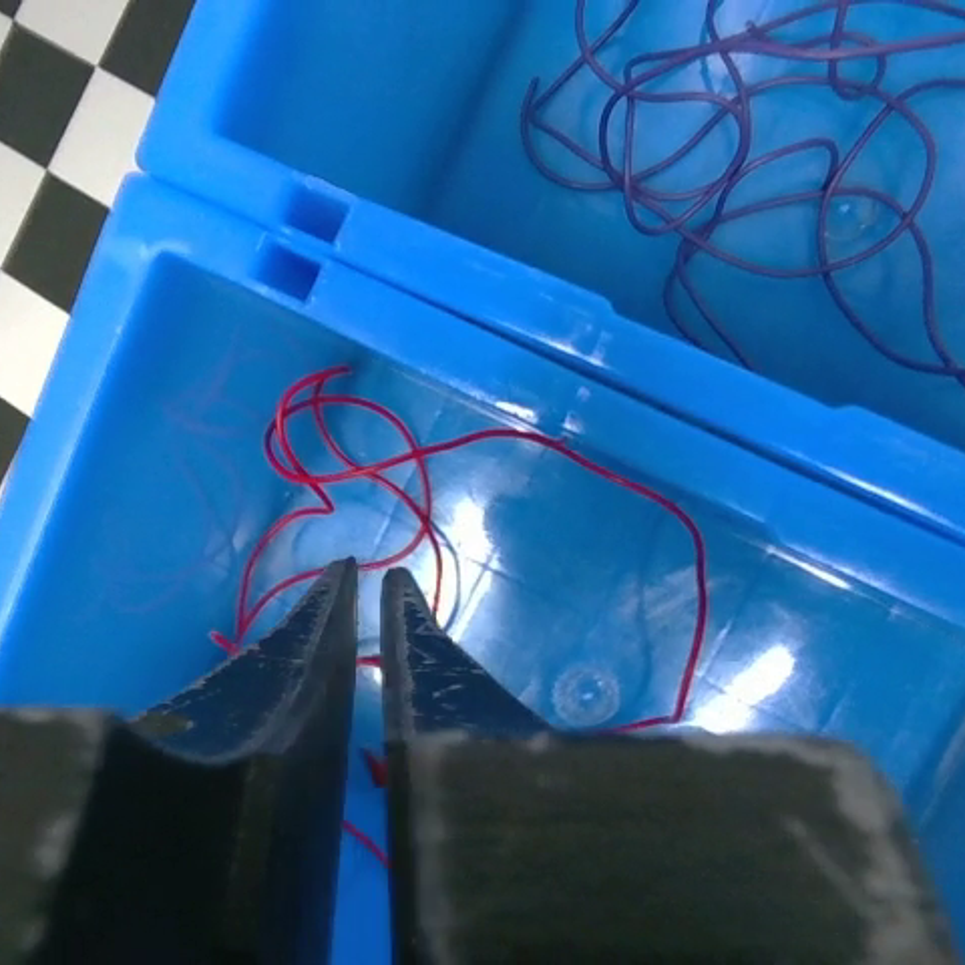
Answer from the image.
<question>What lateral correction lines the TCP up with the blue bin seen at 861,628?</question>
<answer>13.0 centimeters to the right</answer>
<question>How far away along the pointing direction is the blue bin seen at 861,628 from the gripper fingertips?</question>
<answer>roughly 2.6 centimeters</answer>
